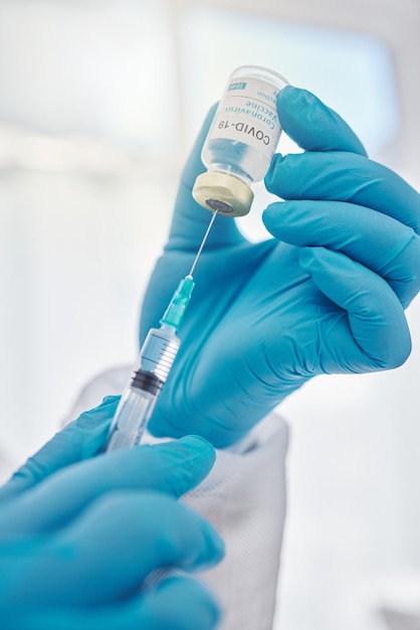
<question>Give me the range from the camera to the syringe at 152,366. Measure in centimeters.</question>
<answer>approx. 25cm</answer>
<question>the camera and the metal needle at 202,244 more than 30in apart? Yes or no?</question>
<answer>no</answer>
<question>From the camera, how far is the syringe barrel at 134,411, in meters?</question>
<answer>approx. 0.24m</answer>
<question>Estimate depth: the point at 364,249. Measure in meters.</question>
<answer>approx. 0.28m</answer>
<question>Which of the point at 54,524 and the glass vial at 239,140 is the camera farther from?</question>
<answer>the glass vial at 239,140</answer>
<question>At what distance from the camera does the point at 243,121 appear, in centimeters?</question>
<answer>approx. 27cm</answer>
